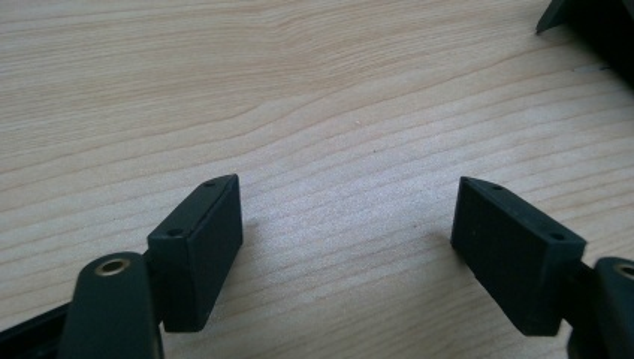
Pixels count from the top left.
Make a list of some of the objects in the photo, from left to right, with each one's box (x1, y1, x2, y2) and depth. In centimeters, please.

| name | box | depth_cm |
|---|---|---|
| black plastic object | [0, 175, 242, 359] | 6.2 |
| black plastic object | [452, 178, 634, 359] | 7.7 |

